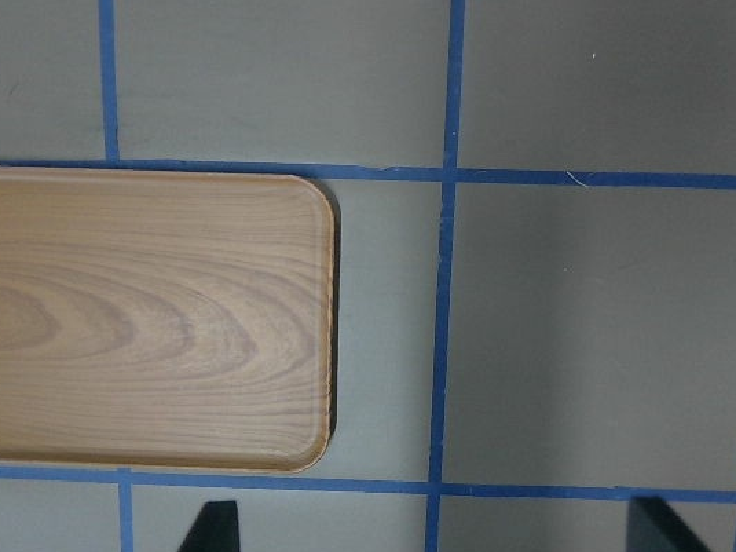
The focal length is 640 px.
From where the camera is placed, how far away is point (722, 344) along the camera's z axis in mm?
467

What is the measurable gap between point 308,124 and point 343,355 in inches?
6.75

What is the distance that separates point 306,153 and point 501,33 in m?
0.159

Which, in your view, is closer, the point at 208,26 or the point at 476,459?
the point at 208,26

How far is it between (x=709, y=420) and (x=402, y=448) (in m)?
0.234

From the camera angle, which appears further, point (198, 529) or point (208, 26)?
point (208, 26)

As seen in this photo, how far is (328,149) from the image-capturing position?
17.97 inches

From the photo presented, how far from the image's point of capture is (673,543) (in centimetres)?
12.2

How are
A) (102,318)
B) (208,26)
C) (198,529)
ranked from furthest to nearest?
(102,318) > (208,26) > (198,529)

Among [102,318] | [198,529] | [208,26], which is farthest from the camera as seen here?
[102,318]

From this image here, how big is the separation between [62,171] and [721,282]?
486 millimetres

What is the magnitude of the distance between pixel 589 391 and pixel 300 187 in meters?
0.264

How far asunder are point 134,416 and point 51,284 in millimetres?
117

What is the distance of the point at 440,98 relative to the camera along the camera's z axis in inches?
17.64

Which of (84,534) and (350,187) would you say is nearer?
(350,187)

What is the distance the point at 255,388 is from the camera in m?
0.485

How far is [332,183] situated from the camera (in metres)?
0.460

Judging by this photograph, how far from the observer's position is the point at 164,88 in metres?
0.455

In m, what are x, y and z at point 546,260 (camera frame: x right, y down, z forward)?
(0.131, -0.011, 0.462)

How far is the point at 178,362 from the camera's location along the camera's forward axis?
484 millimetres

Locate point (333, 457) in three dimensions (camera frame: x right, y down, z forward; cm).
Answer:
(-2.7, 14.1, 49.2)

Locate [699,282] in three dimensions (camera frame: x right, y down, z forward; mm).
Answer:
(243, 5, 460)

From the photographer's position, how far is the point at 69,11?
1.474ft
